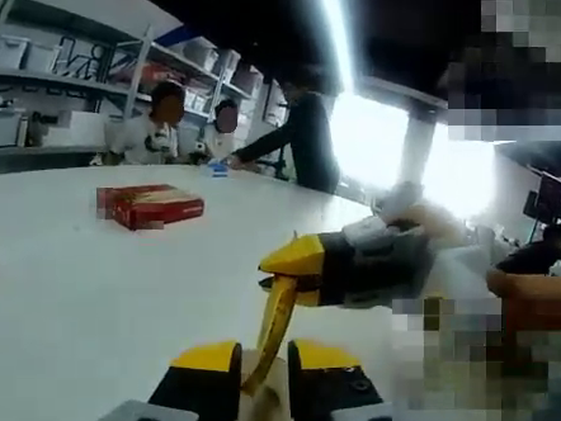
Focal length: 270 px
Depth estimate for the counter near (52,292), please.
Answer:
~9.2 inches
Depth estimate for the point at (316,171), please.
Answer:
~73.0 inches
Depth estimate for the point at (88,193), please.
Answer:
~24.7 inches
